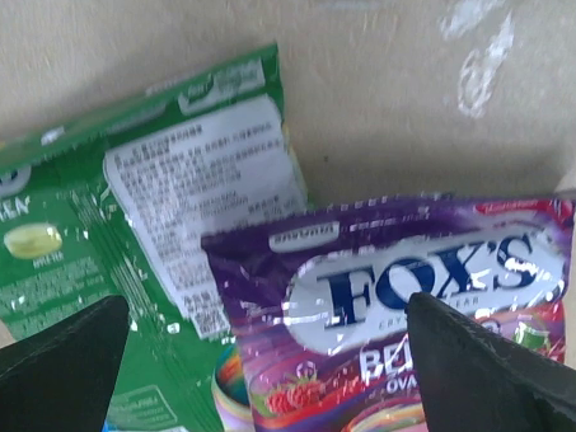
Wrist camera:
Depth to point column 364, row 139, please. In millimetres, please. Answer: 175 mm
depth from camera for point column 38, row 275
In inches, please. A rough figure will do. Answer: 7 in
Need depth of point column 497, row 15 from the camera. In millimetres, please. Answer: 157 mm
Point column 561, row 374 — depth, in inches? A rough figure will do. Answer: 3 in
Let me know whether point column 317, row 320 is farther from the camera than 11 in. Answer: no
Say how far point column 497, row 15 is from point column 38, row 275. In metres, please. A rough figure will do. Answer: 0.17 m
